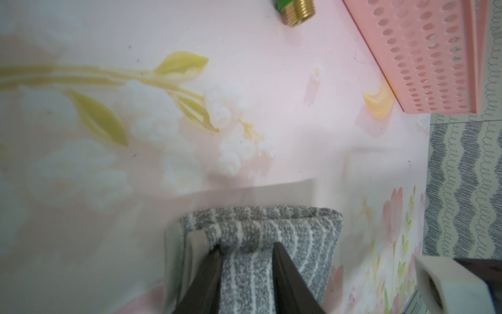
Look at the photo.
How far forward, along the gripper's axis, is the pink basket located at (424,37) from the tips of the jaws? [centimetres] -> 16 centimetres in the pointing direction.
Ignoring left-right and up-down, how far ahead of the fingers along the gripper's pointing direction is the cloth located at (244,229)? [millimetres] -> Still 8 millimetres.
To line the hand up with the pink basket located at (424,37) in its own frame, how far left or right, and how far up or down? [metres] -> You'd move 0.19 metres to the right and 0.11 metres up.
